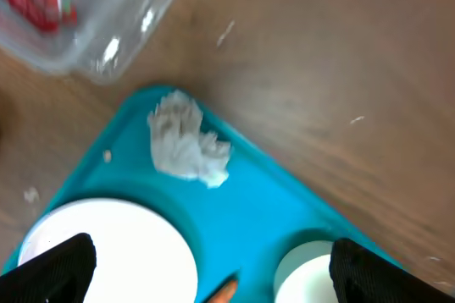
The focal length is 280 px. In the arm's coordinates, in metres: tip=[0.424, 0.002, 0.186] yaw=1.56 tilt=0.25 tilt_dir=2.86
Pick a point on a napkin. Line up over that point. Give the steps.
Napkin: pixel (187, 146)
Going straight down, the gripper lands at: (200, 150)
Error right in the image ≈ -0.012 m
Error up in the image ≈ 0.005 m
Image right, in the arm's axes = (cos(yaw), sin(yaw)) = (cos(1.56), sin(1.56)) = (0.011, 1.000)
Image up, in the arm's axes = (-sin(yaw), cos(yaw)) = (-1.000, 0.011)
Move = error right × image right + error up × image up = -0.012 × (0.011, 1.000) + 0.005 × (-1.000, 0.011) = (-0.005, -0.012) m
Target = tip + move = (0.424, 0.002) + (-0.005, -0.012) = (0.419, -0.010) m
Length of the move = √((-0.005)² + (-0.012)²) = 0.013 m
Lined up to begin with (within 0.02 m)? 0.013 < 0.02, so yes
